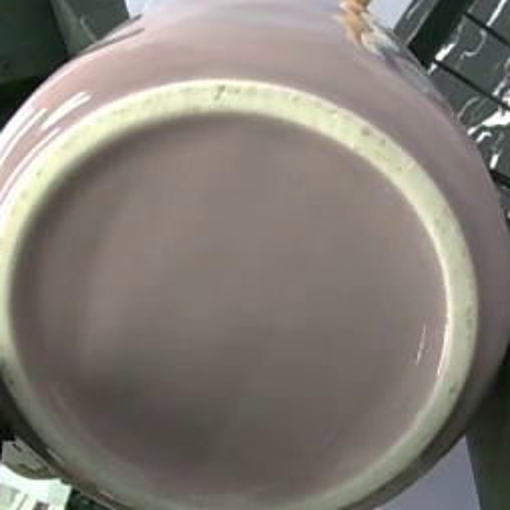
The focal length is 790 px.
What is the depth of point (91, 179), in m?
0.102
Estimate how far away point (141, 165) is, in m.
0.102
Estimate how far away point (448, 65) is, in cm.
65.6
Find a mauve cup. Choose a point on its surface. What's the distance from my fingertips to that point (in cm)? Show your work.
Where the fingertips would meet: at (239, 316), depth ≈ 14.9 cm
Mauve cup: at (233, 256), depth ≈ 10.6 cm
Ahead = object depth - fingertip depth = 10.6 - 14.9 = -4.3 cm
Right of the fingertips ≈ 0.0 cm
Down from the fingertips ≈ -1.4 cm
Straight-line distance = √(ahead² + right² + down²) = √((-4.3)² + 0.0² + (-1.4)²) = 4.5 cm
